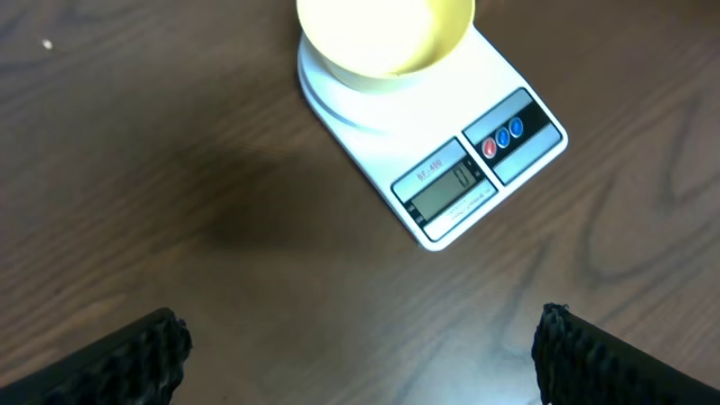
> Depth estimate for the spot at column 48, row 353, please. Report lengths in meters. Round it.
Approx. 0.27m
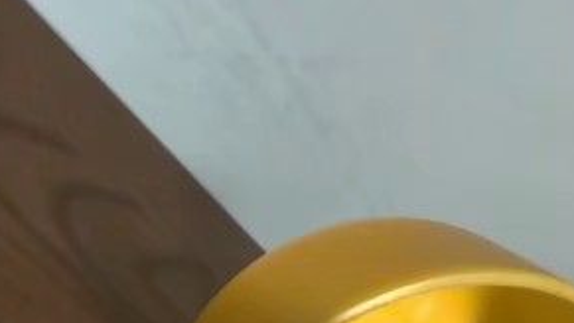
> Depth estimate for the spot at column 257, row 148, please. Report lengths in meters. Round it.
Approx. 0.54m
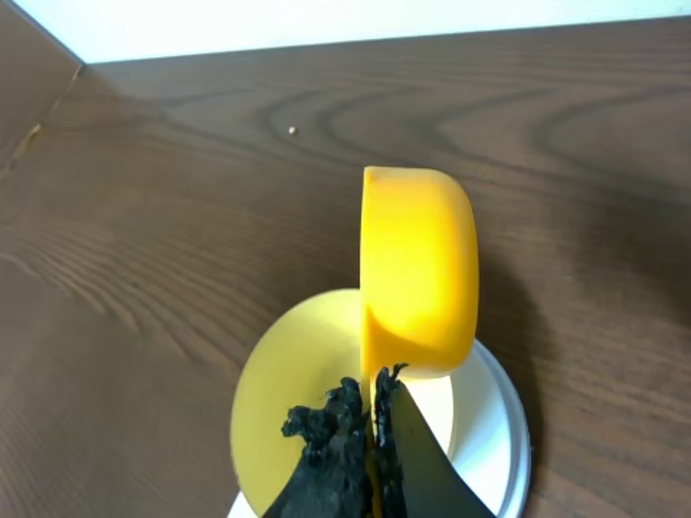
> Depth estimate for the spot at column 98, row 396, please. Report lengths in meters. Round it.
Approx. 0.42m
